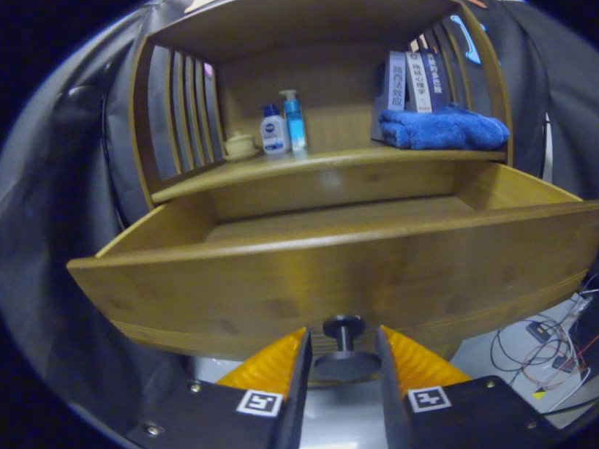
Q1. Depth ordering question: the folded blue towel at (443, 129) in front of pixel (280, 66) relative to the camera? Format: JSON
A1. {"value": true}

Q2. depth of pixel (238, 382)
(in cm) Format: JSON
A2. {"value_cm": 7.9}

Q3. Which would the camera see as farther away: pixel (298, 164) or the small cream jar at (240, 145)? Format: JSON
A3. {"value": "small cream jar at (240, 145)"}

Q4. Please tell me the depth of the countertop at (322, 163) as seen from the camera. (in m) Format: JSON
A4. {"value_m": 0.279}

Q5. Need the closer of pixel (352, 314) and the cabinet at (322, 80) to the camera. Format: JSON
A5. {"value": "pixel (352, 314)"}

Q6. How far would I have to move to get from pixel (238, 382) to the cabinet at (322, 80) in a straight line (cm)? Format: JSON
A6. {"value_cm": 67.7}

